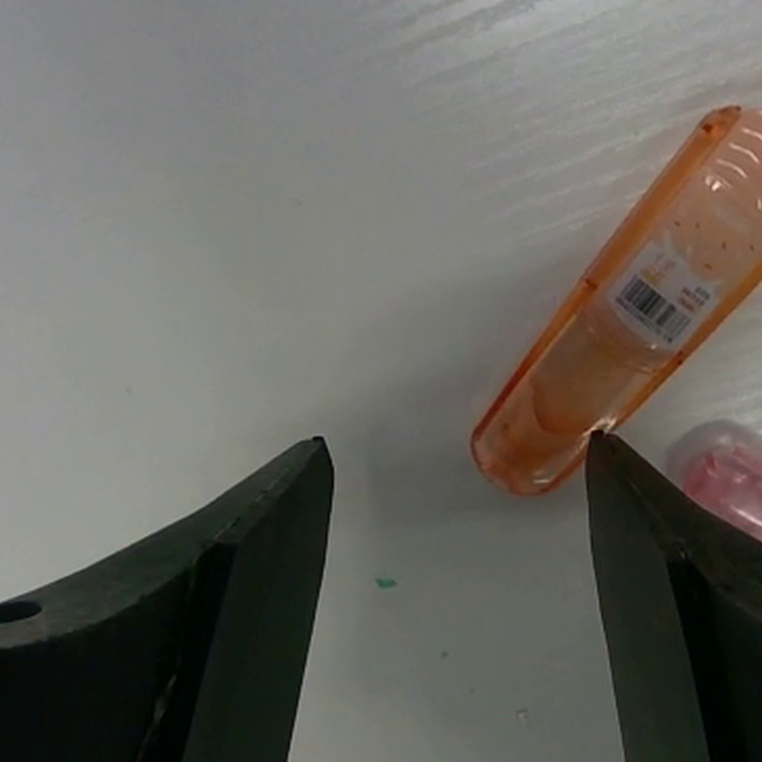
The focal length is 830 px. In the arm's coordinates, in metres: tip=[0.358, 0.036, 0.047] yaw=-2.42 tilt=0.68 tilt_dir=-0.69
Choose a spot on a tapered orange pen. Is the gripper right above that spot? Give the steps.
Tapered orange pen: at (744, 186)
Going straight down, the gripper lands at: (477, 416)
Error right in the image ≈ 0.049 m
Error up in the image ≈ 0.047 m
Image right, in the arm's axes = (cos(yaw), sin(yaw)) = (cos(-2.42), sin(-2.42)) = (-0.751, -0.661)
Image up, in the arm's axes = (-sin(yaw), cos(yaw)) = (0.661, -0.751)
Move = error right × image right + error up × image up = 0.049 × (-0.751, -0.661) + 0.047 × (0.661, -0.751) = (-0.006, -0.068) m
New position = tip + move = (0.358, 0.036) + (-0.006, -0.068) = (0.352, -0.032) m
Length of the move = √((-0.006)² + (-0.068)²) = 0.068 m
Lined up (within 0.02 m)? 0.068 ≥ 0.02, so no
